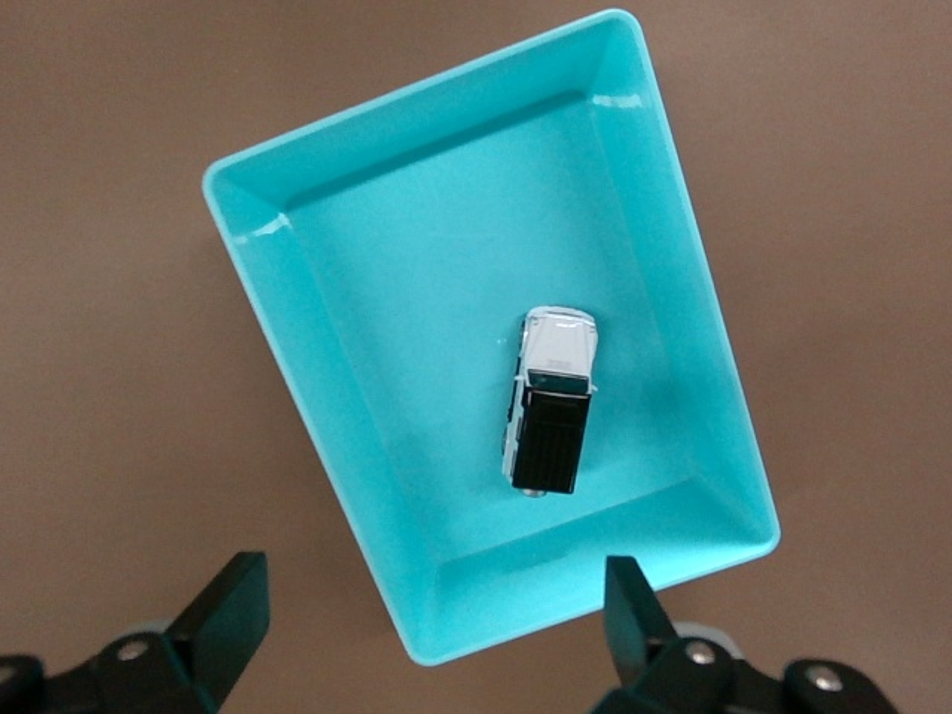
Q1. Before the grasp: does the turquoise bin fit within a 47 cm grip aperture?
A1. Yes.

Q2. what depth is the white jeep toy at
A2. I'd say 37.7 cm.

